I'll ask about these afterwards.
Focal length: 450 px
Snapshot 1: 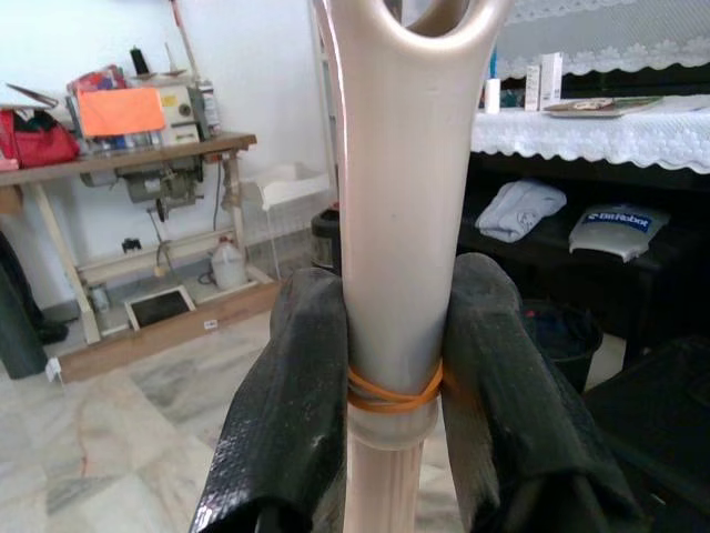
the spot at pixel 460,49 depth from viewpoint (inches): 2.5
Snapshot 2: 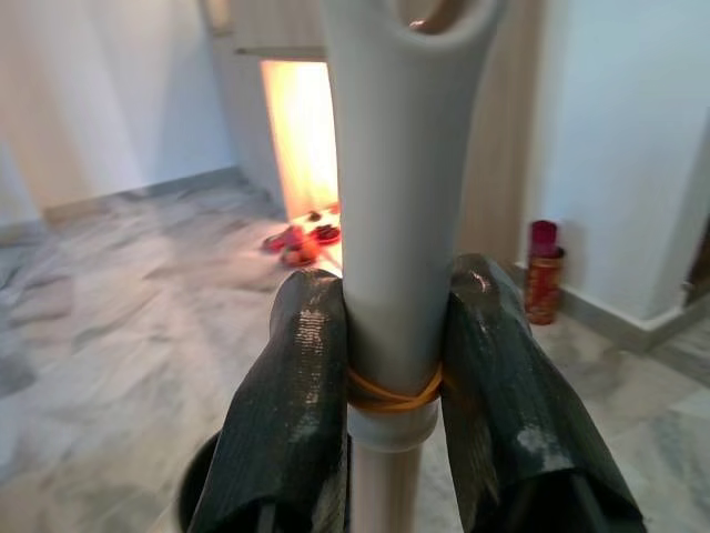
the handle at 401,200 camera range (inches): 2.7
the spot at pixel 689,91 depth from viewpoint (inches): 35.7
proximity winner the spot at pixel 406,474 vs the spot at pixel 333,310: spot at pixel 333,310
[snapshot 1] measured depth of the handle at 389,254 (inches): 3.0
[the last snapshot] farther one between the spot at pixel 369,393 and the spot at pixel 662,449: spot at pixel 662,449
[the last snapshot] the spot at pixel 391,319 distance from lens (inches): 3.1
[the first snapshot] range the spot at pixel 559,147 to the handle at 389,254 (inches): 47.2
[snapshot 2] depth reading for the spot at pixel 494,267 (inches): 3.8
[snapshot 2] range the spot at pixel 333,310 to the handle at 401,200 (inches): 0.9
